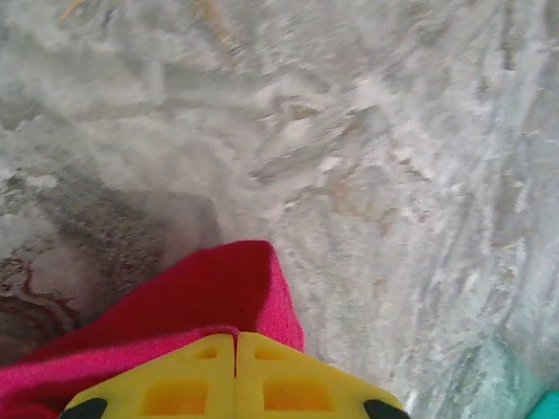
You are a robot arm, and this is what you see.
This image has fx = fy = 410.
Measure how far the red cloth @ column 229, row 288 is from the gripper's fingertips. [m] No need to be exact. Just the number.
0.04
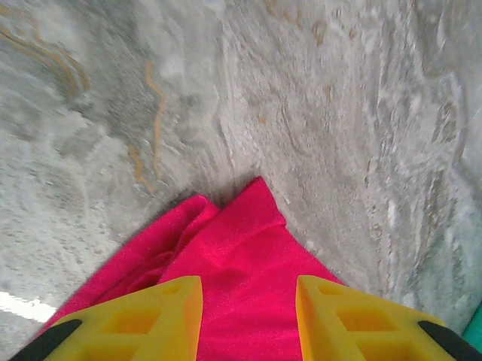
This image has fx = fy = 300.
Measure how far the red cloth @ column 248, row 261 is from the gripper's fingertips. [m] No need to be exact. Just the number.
0.13
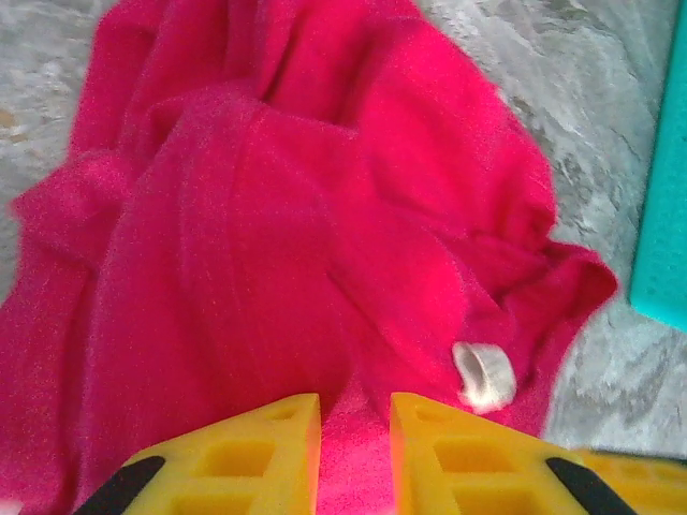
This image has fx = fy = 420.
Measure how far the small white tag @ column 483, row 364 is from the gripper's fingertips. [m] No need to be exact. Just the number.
0.05
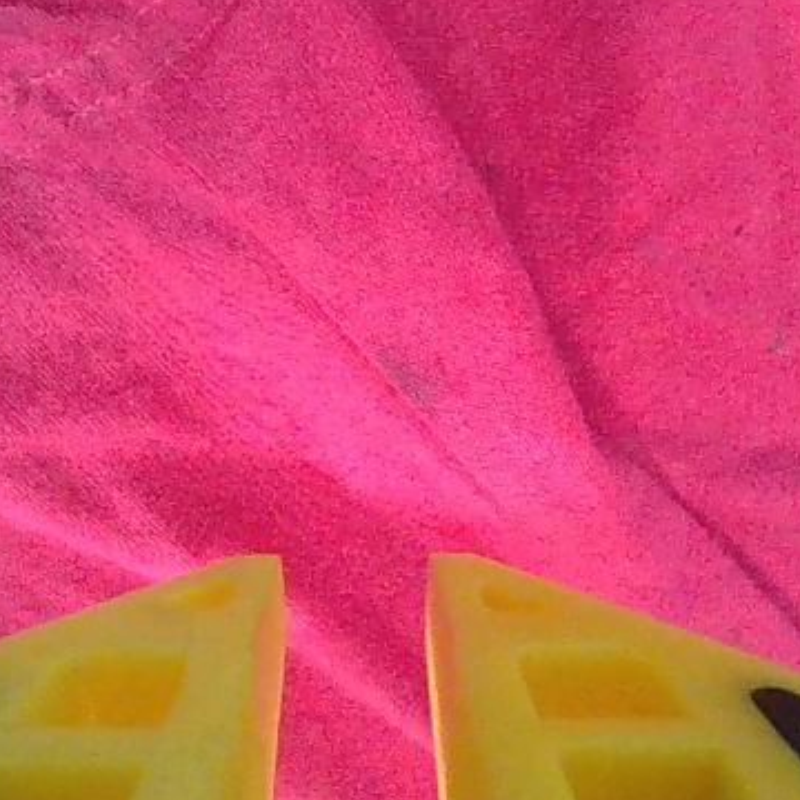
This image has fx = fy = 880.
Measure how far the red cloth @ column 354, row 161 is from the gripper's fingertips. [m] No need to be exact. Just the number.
0.06
